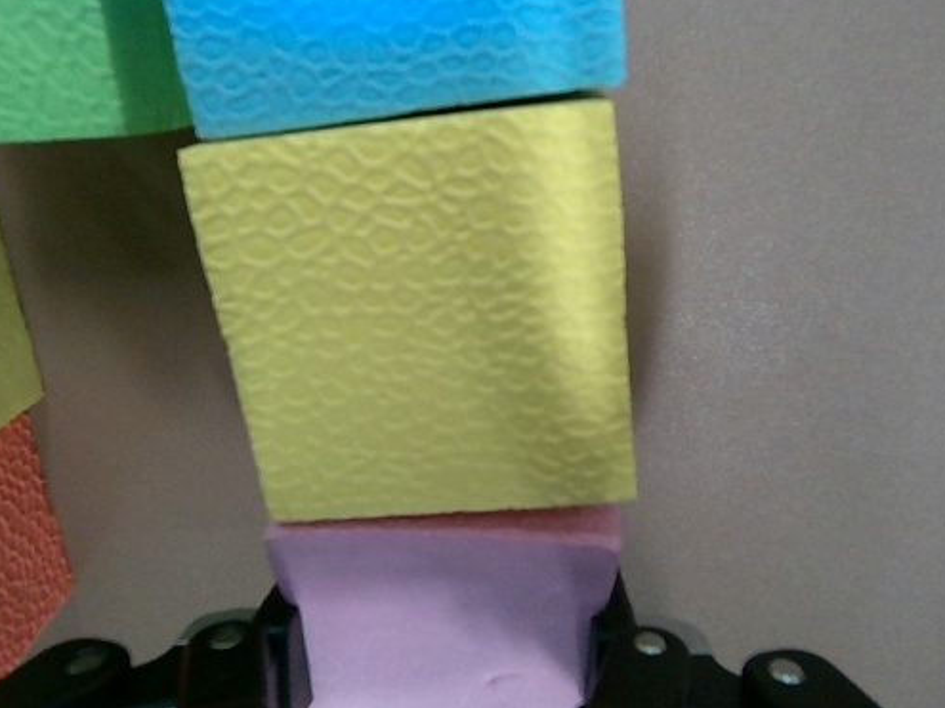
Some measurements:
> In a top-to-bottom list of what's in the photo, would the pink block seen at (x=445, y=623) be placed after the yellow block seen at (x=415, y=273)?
yes
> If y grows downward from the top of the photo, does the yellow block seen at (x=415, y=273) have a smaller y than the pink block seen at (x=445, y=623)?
yes
